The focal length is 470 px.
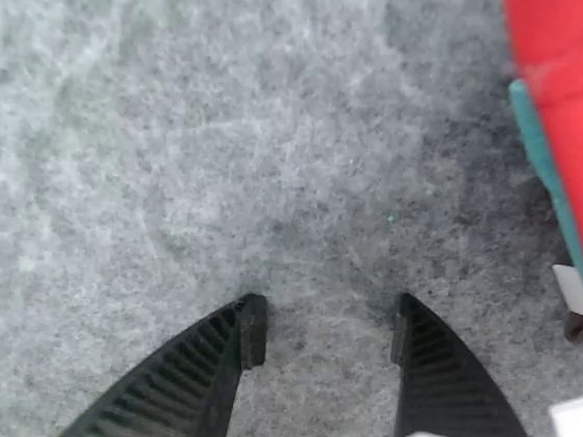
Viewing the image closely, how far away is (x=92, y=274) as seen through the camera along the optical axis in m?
0.157

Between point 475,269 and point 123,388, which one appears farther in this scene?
point 475,269

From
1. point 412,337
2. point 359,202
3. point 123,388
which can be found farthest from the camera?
point 359,202

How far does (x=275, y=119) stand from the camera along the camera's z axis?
143mm

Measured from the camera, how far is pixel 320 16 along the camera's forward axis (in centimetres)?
13.4

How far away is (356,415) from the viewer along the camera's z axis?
0.178 meters

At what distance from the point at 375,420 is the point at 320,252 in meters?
0.072

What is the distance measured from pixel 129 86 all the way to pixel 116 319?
79 millimetres

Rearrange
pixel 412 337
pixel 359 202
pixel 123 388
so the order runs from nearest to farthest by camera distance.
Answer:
1. pixel 123 388
2. pixel 412 337
3. pixel 359 202

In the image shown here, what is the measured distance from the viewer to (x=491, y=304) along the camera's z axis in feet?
0.538

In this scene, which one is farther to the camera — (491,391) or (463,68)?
(463,68)

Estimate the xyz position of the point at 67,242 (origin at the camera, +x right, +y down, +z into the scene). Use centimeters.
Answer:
(-7.3, 0.8, 15.3)

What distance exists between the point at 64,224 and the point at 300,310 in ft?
0.273

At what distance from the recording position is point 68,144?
0.470ft

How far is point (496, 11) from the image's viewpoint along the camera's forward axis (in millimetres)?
133

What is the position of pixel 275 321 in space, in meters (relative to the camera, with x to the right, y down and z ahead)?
(-0.005, 0.036, 0.164)

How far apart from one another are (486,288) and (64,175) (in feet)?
0.468

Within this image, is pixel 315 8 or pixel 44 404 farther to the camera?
pixel 44 404

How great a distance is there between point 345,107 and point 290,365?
92 millimetres

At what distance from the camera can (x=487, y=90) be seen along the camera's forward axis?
0.140 metres

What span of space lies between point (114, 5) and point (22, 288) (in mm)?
96

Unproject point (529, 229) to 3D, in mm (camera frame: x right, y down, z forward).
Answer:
(77, 4, 156)

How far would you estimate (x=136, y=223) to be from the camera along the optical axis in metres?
0.152
